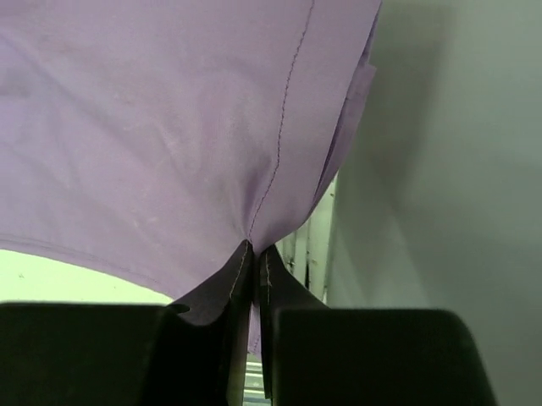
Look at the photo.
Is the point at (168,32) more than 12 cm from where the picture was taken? yes
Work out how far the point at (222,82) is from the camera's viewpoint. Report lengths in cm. ~19.1 cm
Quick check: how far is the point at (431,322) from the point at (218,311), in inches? ~1.8 in
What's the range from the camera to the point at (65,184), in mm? ~239 mm
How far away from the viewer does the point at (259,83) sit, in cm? ~18.4 cm
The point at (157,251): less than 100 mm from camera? no
